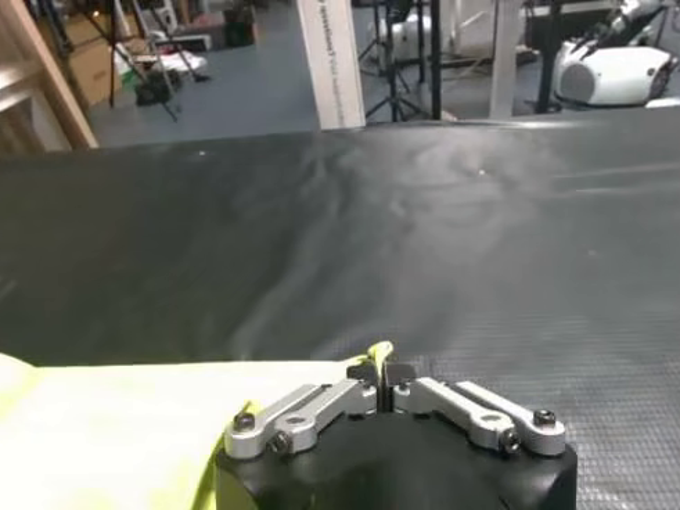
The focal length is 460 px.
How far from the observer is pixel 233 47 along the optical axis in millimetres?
4737

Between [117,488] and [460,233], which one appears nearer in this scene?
[117,488]

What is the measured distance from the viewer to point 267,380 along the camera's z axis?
0.832 feet

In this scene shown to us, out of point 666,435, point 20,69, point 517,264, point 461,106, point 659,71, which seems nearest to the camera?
point 666,435

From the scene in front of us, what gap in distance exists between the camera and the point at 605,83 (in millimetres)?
2264

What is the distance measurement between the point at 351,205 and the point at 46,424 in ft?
0.799

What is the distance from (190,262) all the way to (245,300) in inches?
2.67

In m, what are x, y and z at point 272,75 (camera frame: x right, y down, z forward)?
(-0.548, -1.451, 3.742)

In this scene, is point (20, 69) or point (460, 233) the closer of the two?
point (460, 233)

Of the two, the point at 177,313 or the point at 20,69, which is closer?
the point at 177,313

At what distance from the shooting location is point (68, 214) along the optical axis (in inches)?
16.75

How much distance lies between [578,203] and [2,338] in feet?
1.321

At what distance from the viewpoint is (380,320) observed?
26.3cm

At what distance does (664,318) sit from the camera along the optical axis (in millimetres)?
235

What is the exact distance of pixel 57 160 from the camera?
1.751 feet

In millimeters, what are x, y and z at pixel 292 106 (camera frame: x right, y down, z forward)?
(-312, -991, 3076)

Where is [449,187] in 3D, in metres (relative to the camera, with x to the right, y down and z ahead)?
(0.089, -0.055, 0.371)

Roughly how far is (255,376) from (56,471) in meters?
0.108

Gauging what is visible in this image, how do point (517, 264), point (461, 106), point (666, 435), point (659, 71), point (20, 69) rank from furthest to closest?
point (461, 106), point (659, 71), point (20, 69), point (517, 264), point (666, 435)

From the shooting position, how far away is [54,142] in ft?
3.886

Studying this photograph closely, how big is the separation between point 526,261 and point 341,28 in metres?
0.891

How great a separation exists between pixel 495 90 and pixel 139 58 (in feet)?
12.056

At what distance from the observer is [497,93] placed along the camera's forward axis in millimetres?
1307
